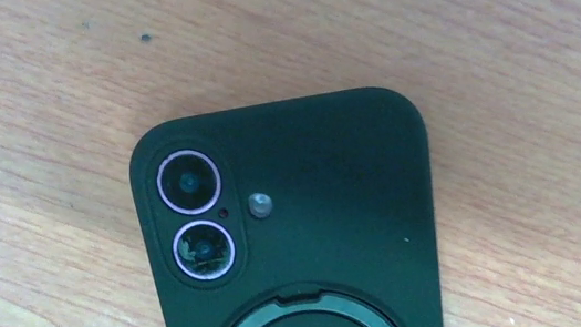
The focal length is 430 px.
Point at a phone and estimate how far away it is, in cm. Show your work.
Pixel: (286, 212)
Opposite edges: (162, 311), (439, 287)
Size in the image = sqrt((439 - 162)^2 + (311 - 287)^2) = 278 px
Real size: about 7.6 cm
Distance from the camera = focal length * real size / size in the image = 430 * 7.6 / 278 = 11.8 cm
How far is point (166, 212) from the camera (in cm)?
11.2
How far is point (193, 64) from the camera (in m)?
0.114
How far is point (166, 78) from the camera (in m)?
0.115
